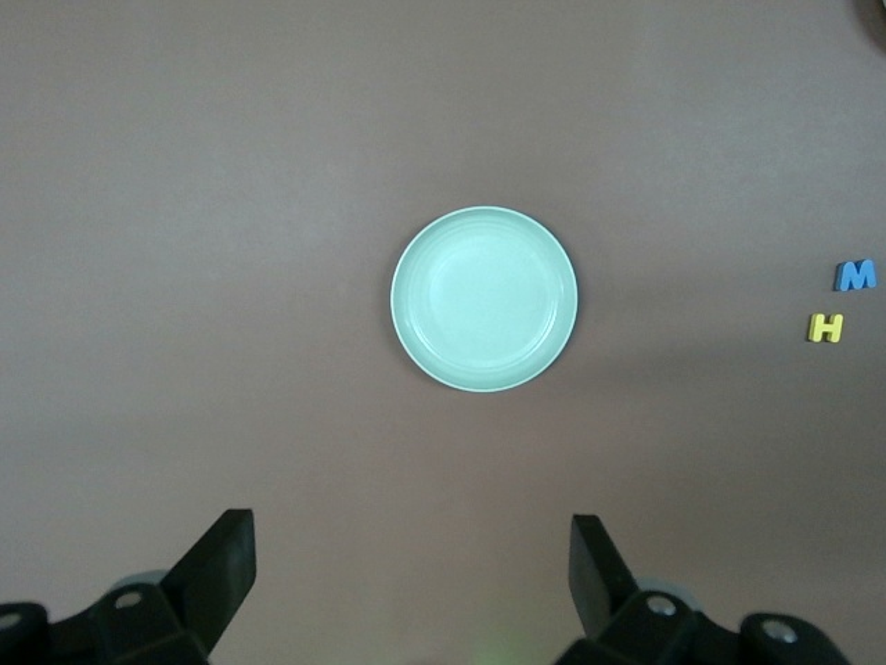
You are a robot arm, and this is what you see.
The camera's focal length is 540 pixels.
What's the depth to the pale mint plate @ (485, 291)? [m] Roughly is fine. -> ~0.59 m
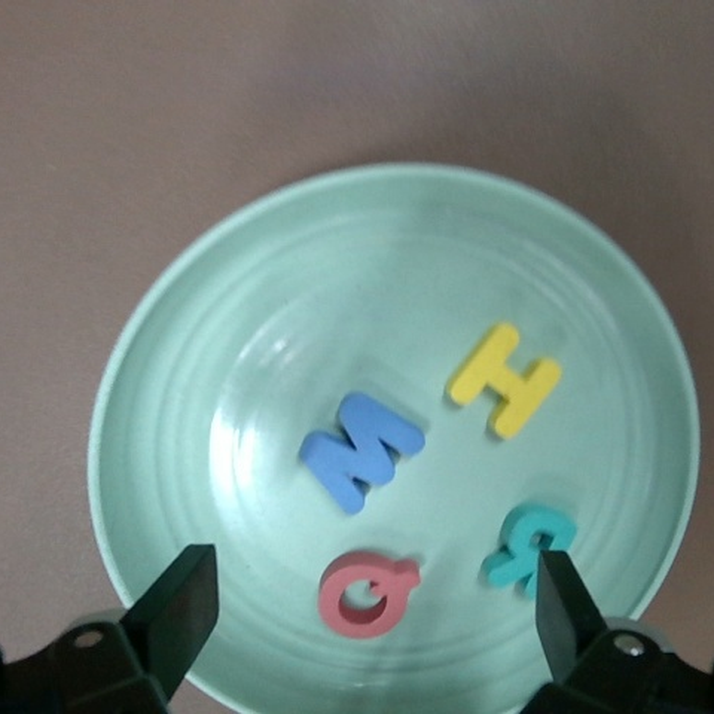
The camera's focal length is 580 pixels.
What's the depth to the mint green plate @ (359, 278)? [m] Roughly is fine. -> ~0.19 m
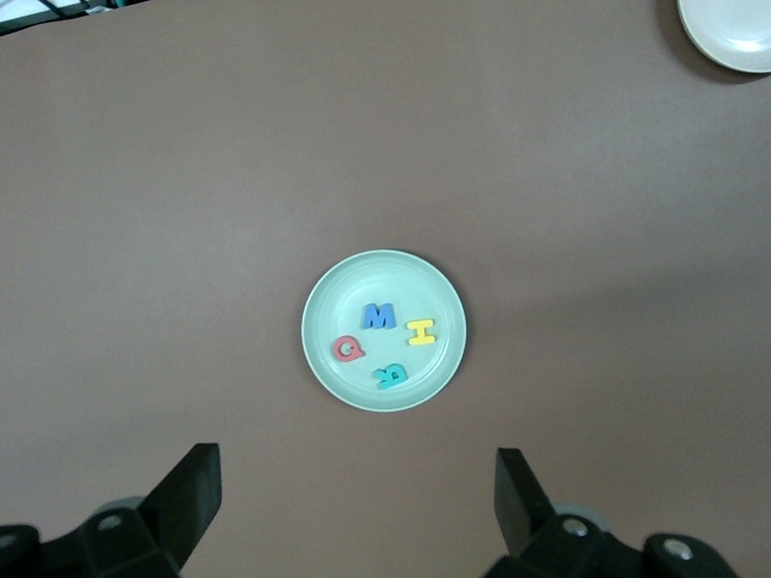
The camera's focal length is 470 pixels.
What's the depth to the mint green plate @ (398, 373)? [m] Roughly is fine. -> ~0.59 m
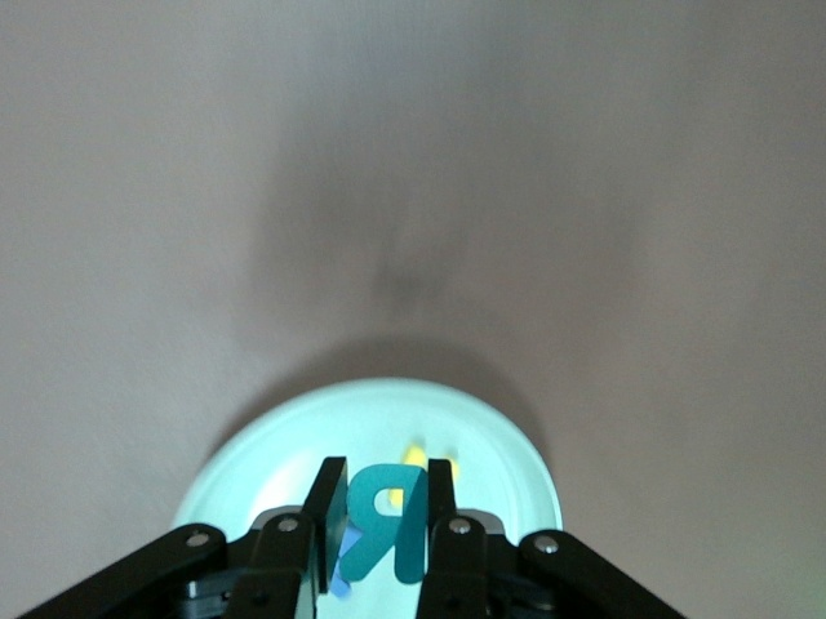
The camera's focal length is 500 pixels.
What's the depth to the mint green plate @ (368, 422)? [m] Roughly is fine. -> ~0.25 m
